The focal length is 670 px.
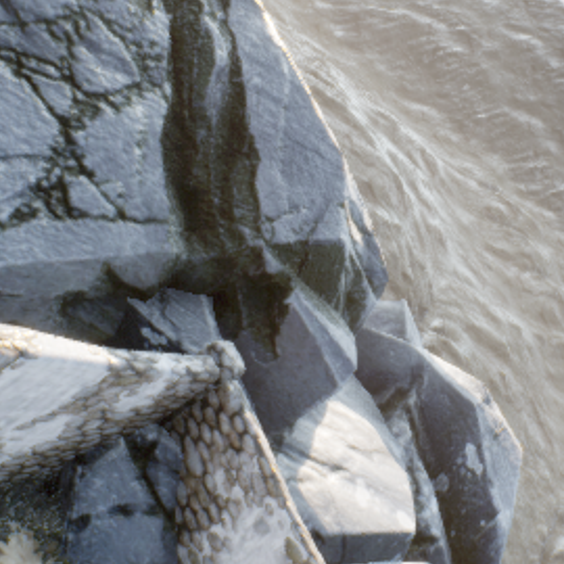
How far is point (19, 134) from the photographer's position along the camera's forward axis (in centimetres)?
1184

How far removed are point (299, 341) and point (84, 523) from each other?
5.06 metres

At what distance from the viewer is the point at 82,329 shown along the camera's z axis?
13.9 meters

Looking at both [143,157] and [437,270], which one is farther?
[437,270]

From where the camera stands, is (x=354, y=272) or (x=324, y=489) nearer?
(x=324, y=489)

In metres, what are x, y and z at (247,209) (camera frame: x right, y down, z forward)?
(-0.70, -1.68, 15.30)

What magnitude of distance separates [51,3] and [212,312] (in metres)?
7.02

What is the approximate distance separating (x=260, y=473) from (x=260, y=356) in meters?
3.17

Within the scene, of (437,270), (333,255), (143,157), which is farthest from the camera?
(437,270)

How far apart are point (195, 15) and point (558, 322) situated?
51.6m

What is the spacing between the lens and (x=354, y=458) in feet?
56.2

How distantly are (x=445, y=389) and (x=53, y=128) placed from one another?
14078 millimetres

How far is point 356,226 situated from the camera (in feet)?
61.5

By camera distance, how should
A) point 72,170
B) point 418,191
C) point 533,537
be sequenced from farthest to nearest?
point 418,191 > point 533,537 > point 72,170

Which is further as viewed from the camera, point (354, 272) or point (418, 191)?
point (418, 191)

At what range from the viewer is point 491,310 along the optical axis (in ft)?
157

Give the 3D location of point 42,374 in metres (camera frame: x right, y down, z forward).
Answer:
(-2.87, 1.02, 9.64)

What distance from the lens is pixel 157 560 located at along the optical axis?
1309cm

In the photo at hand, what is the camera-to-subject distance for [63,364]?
9.70 m

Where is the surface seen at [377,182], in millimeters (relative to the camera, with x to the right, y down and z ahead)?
(5889, -6193, 40953)

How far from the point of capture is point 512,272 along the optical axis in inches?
2326

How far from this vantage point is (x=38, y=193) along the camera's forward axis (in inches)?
469

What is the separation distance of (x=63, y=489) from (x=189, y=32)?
947 centimetres
